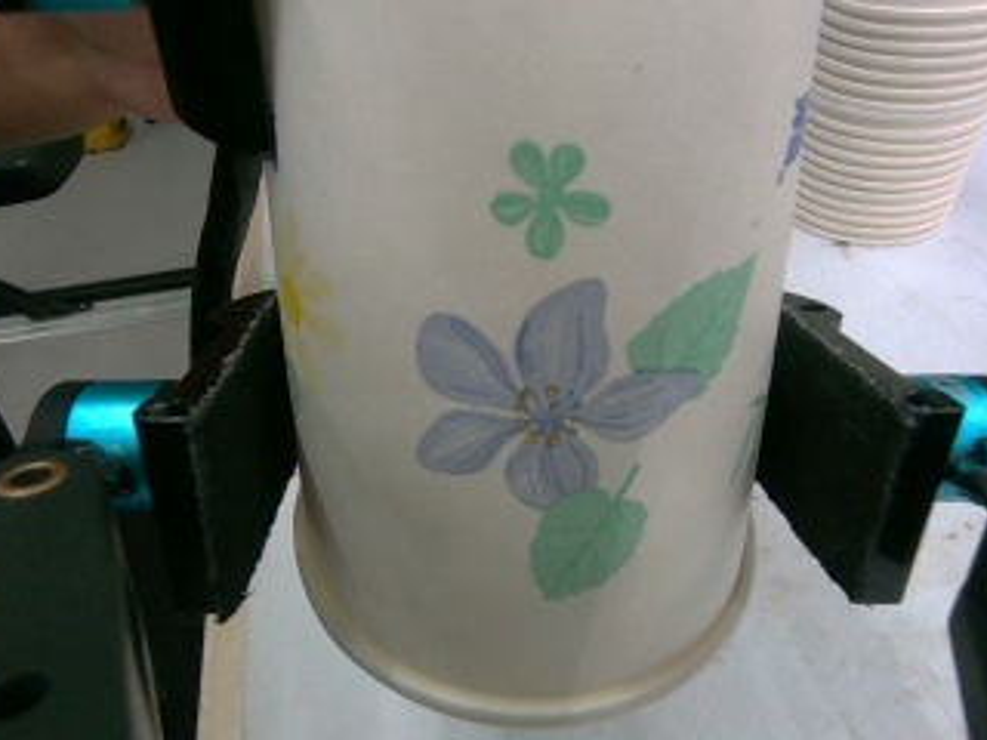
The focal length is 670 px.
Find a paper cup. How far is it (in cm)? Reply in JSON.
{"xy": [532, 177], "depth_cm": 6.2}
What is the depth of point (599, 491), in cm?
7.8
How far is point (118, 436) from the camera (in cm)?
8.0
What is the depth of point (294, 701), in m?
0.17
